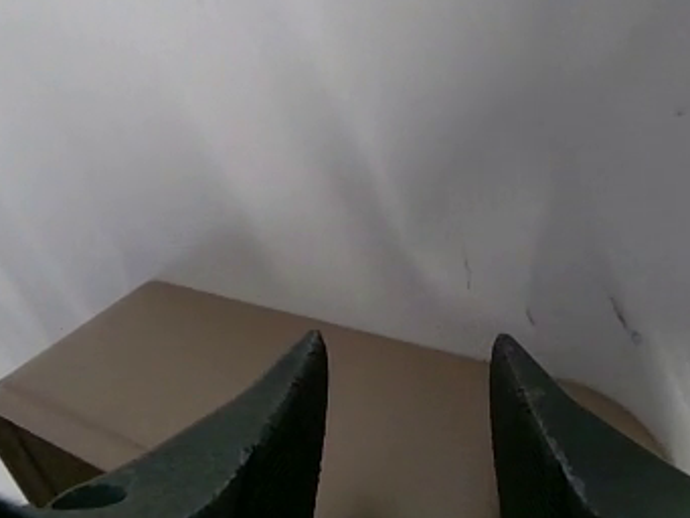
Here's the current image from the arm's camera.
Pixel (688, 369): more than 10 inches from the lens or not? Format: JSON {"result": false}
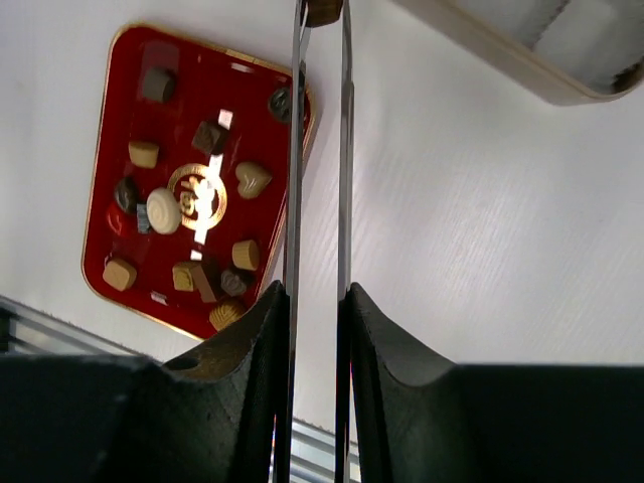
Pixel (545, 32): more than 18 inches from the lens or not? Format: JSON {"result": false}
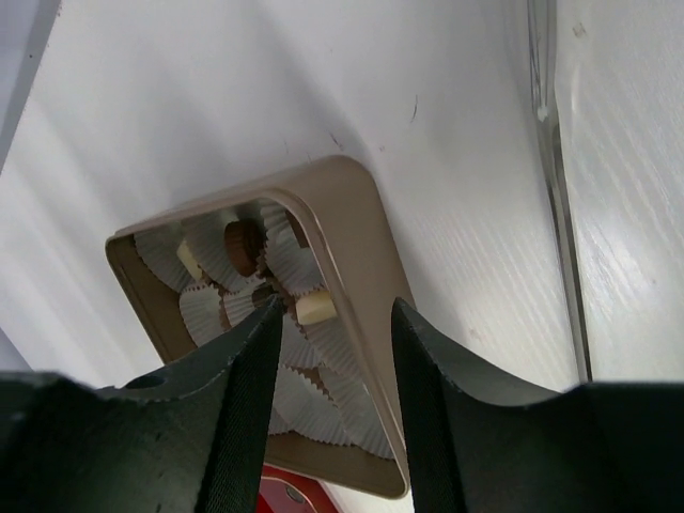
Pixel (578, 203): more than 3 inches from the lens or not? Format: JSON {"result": true}
